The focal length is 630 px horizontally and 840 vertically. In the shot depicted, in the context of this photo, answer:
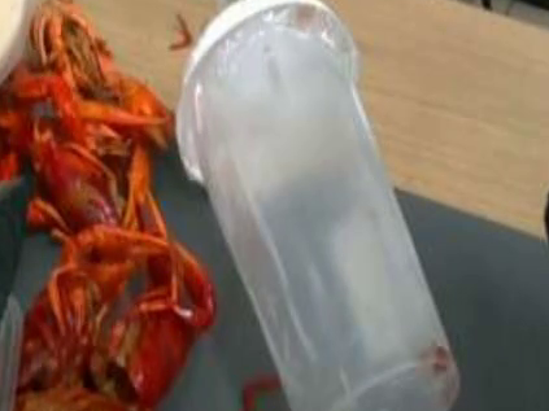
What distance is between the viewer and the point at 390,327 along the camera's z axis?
0.703 feet

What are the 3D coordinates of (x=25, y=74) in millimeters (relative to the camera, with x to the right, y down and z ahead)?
(-131, -52, 319)

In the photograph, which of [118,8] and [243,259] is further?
[118,8]

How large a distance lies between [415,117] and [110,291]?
0.241m

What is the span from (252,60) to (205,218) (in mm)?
74

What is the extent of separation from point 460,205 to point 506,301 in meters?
0.058

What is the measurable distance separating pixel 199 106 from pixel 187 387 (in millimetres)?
89

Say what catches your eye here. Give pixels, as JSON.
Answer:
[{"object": "clear plastic cup", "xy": [313, 236]}]

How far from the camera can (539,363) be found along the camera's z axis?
0.979 ft

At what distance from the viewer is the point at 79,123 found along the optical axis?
284 mm

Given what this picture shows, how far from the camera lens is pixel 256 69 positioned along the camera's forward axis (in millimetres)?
262

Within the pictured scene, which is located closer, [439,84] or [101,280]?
[101,280]

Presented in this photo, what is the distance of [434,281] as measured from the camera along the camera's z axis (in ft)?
1.047

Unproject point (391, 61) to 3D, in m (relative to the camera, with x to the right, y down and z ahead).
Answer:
(0.083, -0.078, 0.455)

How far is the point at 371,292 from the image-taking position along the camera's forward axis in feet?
0.723

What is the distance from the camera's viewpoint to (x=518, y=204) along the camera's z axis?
376 millimetres

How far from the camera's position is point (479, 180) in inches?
15.09

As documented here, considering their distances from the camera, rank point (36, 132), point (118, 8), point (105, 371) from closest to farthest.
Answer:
1. point (105, 371)
2. point (36, 132)
3. point (118, 8)
